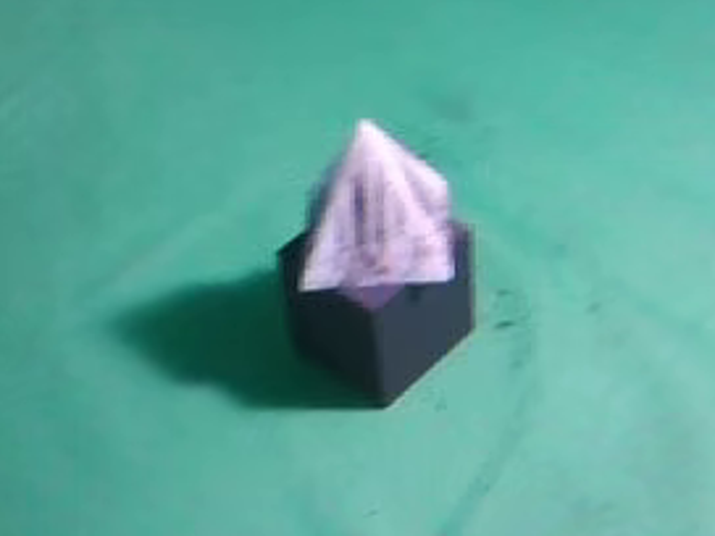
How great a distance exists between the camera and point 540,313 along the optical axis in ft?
1.887

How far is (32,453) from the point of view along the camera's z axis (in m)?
0.543

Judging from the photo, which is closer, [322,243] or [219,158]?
[322,243]

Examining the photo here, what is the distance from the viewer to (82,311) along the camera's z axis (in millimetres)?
602

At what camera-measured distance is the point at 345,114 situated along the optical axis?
0.695 m

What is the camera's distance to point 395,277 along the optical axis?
50.9 centimetres

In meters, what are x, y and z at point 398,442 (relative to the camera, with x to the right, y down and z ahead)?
(0.017, 0.072, 0.530)

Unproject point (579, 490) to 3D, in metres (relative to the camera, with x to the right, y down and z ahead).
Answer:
(0.088, 0.088, 0.505)

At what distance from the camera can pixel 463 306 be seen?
1.810 feet

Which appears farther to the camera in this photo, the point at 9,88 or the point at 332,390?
the point at 9,88

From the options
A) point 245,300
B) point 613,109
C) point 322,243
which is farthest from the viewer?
point 613,109

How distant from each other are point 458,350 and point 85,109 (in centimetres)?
27.7

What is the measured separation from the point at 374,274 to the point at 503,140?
0.188m

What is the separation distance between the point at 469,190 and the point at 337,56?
14.1 cm

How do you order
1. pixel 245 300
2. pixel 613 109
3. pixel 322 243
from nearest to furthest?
pixel 322 243 < pixel 245 300 < pixel 613 109

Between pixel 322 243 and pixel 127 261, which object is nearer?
pixel 322 243

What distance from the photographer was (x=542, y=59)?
0.718 meters

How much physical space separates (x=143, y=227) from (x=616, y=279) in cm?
23.2

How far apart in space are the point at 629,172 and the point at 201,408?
0.246 m

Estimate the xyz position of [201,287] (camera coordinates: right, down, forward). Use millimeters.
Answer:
(-74, 9, 606)

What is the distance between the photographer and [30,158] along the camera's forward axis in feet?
2.261

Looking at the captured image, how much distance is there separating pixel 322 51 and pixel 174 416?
27.2 cm

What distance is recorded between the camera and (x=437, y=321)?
542mm
